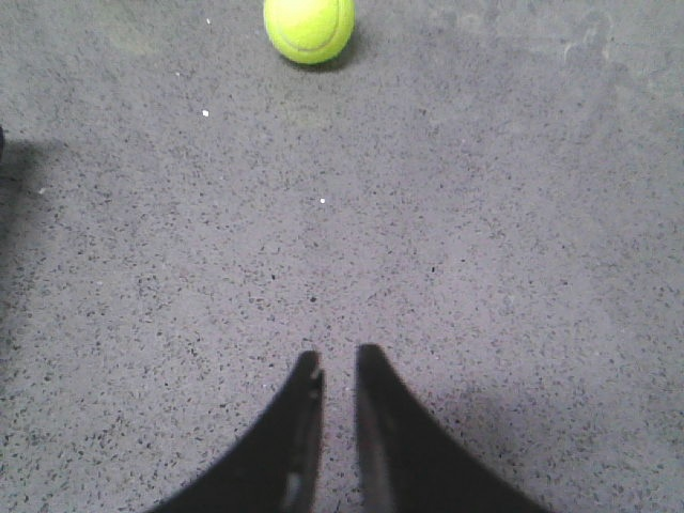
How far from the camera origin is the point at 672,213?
351 millimetres

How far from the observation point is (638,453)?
0.261 metres

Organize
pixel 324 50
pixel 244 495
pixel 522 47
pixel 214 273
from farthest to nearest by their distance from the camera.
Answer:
pixel 522 47, pixel 324 50, pixel 214 273, pixel 244 495

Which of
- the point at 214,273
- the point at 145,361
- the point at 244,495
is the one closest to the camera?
the point at 244,495

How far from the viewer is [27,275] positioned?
0.965 feet

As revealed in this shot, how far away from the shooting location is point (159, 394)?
262 mm

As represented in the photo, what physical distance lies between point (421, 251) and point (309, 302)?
77mm

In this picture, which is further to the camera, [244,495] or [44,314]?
[44,314]

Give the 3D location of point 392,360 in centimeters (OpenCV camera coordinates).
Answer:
(2.9, 6.2, 28.0)

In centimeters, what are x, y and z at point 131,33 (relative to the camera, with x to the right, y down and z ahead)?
(-16.4, -16.7, 42.0)

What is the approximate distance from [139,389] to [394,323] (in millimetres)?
136

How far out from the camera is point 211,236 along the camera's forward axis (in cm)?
31.6

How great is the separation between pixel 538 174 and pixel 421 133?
0.085 m

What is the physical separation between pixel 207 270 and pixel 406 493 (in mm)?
240

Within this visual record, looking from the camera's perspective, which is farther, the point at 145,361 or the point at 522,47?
the point at 522,47

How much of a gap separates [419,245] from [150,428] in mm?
179

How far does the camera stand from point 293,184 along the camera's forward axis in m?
0.344

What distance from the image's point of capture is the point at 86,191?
0.329m

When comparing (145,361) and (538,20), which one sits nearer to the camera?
(145,361)

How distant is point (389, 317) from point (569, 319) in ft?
0.337

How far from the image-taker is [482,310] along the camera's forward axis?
30.0cm

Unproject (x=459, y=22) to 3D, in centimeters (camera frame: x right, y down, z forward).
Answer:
(10.4, -19.1, 45.8)

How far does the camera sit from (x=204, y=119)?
14.65 inches
